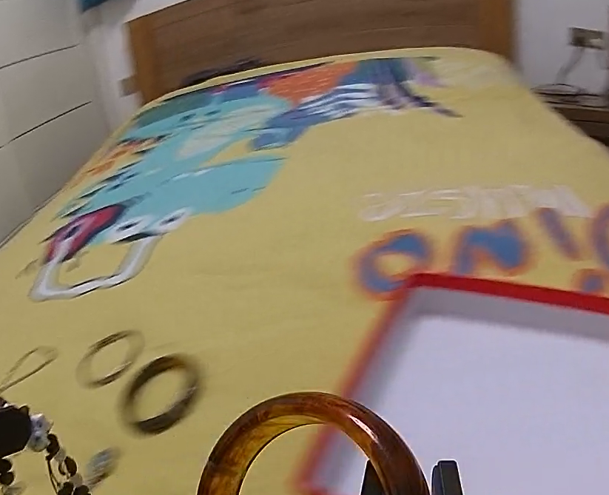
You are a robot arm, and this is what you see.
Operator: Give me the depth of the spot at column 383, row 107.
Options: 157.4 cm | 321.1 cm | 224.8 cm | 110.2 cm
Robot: 110.2 cm
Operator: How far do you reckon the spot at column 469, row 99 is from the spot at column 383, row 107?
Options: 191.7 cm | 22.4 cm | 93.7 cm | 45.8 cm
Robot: 22.4 cm
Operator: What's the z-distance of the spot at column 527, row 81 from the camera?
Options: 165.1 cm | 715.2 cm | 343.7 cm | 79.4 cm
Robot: 165.1 cm
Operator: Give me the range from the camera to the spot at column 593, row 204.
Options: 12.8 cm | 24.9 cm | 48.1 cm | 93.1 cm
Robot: 48.1 cm
